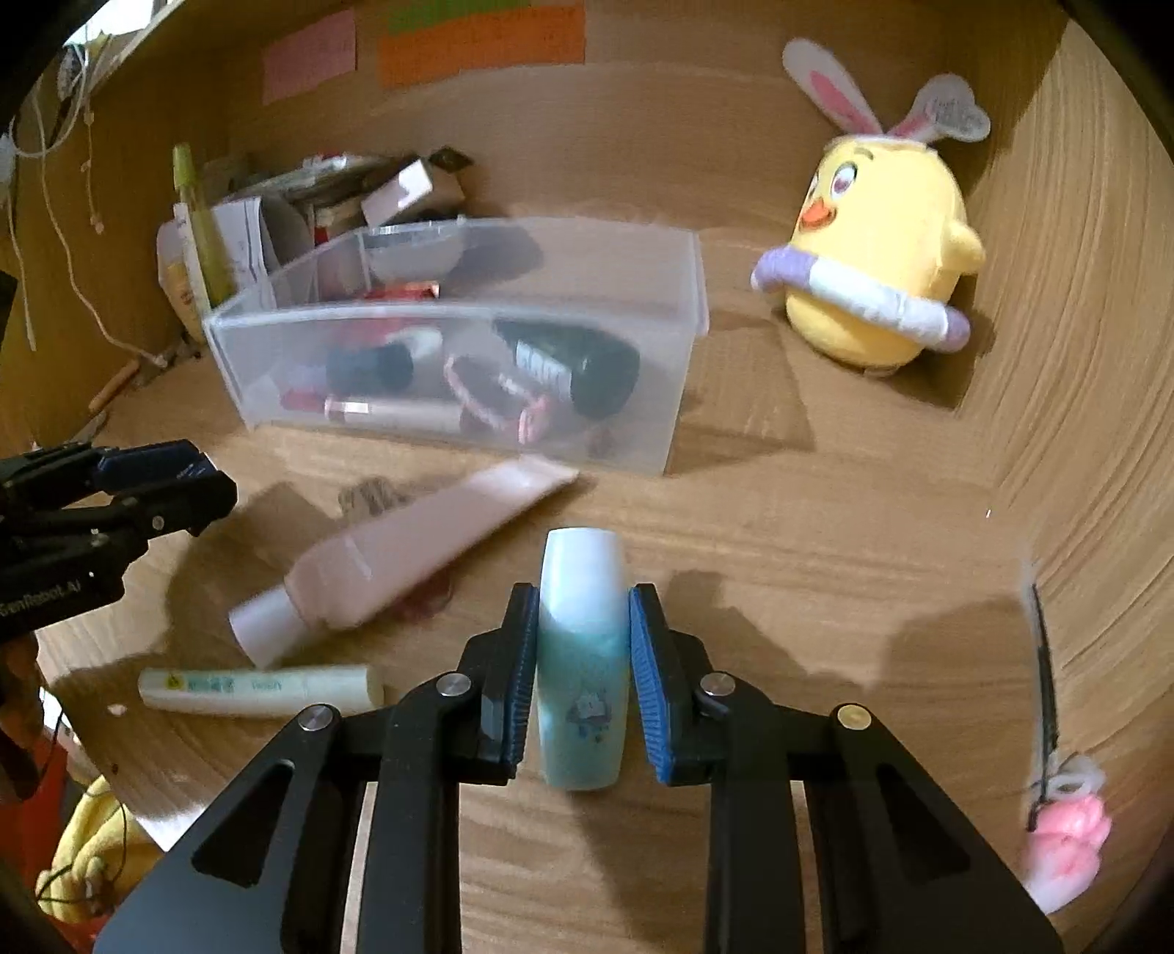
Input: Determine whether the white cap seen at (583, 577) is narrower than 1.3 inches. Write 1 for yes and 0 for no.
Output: 1
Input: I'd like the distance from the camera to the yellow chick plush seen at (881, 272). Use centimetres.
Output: 19.8 centimetres
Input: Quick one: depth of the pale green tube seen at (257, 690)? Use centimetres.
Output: 10.5 centimetres
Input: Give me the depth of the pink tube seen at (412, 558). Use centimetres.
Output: 14.7 centimetres
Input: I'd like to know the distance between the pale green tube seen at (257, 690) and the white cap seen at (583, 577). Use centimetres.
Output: 11.0 centimetres
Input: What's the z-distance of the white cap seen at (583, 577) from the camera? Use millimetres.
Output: 109 millimetres
